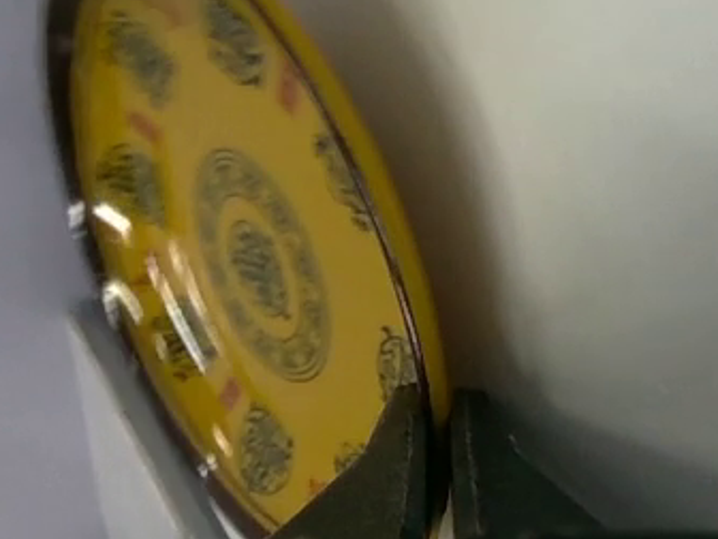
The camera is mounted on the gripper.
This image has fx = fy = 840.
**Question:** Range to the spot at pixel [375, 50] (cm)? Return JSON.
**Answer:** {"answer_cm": 13.7}

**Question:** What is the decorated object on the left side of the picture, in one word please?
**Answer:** Plate

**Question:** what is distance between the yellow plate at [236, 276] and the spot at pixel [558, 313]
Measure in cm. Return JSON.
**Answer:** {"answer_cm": 9.6}

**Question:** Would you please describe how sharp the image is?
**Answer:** The image is rather soft and blurry overall.

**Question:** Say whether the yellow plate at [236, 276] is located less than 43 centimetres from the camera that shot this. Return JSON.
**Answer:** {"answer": true}

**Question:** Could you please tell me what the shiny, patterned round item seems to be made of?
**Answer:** It seems to be made of glazed ceramic or porcelain.

